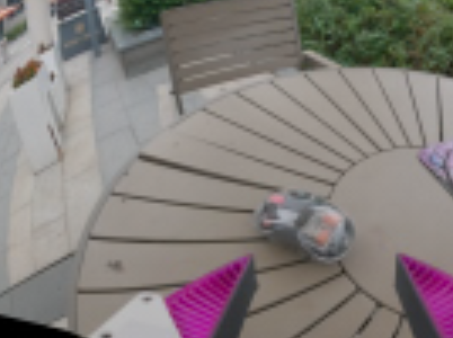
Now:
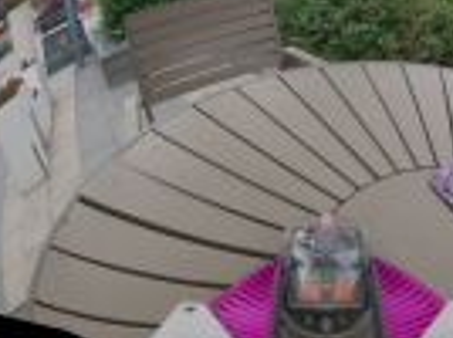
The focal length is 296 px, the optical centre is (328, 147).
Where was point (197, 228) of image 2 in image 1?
[249, 176]
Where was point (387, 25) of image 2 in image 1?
[397, 34]
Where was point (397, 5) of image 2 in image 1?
[408, 15]
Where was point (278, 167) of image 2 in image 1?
[308, 139]
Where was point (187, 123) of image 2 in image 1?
[234, 105]
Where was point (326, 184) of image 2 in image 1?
[343, 152]
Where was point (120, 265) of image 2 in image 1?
[184, 201]
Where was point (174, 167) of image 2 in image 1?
[225, 136]
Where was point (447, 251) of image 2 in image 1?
[427, 200]
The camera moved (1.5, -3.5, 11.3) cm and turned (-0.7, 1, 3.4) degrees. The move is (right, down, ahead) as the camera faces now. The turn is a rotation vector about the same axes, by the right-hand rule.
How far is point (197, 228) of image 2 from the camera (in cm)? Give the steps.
Match in image 1: (249, 176)
Lens distortion: too large to triangulate
Depth by eye ~ 23.9 cm
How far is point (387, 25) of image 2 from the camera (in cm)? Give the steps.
Match in image 1: (397, 34)
Lens distortion: too large to triangulate
Depth by eye ~ 190.6 cm
